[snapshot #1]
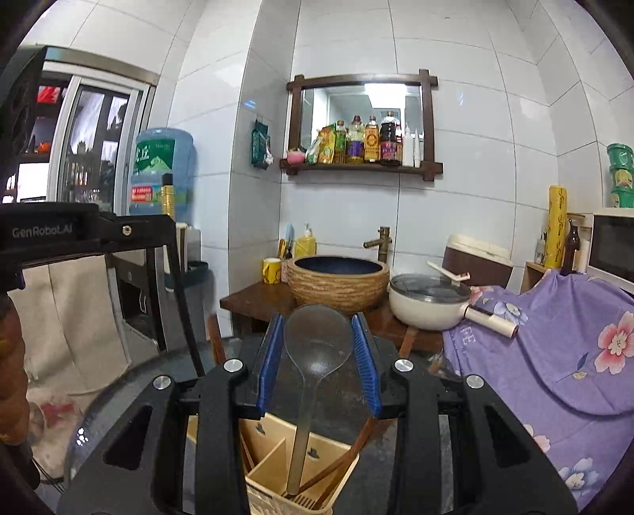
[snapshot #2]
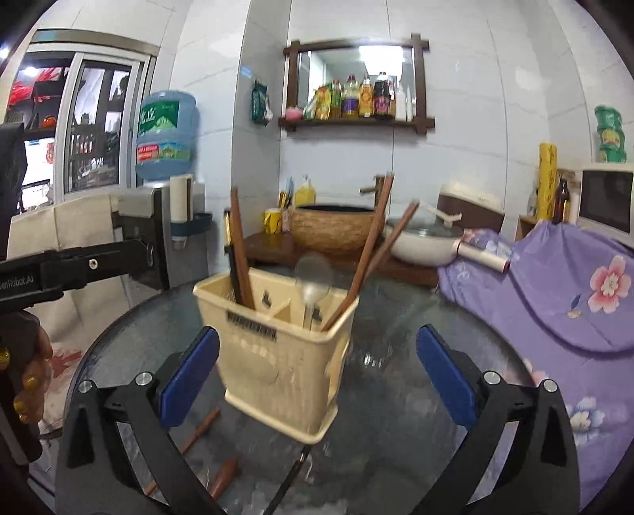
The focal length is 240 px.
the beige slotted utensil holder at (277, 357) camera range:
17.7 centimetres
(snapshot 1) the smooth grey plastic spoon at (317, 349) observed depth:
11.6 centimetres
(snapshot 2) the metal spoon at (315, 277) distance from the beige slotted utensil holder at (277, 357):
7.6 centimetres
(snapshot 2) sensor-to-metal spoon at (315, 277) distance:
21.5 centimetres
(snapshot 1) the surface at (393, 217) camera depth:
106.9 centimetres
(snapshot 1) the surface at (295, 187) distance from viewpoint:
120.8 centimetres
